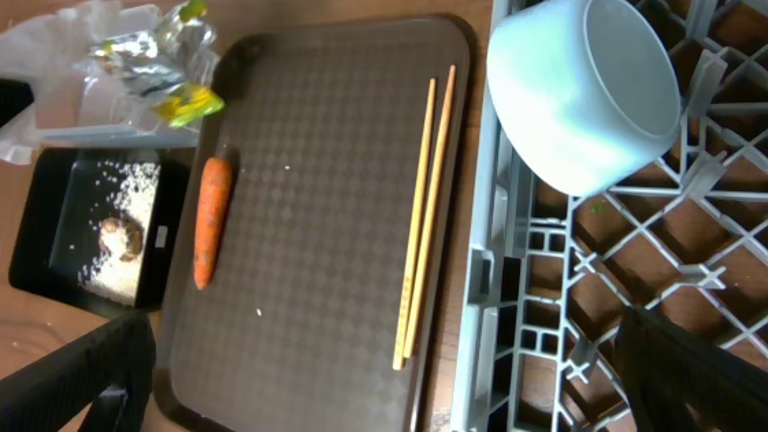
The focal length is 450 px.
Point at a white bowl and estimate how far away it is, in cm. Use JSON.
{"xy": [581, 71], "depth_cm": 20.7}
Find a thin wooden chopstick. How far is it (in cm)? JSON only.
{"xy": [451, 84], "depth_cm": 37.1}
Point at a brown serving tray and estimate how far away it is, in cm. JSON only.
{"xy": [277, 341], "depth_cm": 40.8}
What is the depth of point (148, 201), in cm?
52.9
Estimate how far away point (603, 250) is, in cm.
30.1
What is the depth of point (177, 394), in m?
0.451
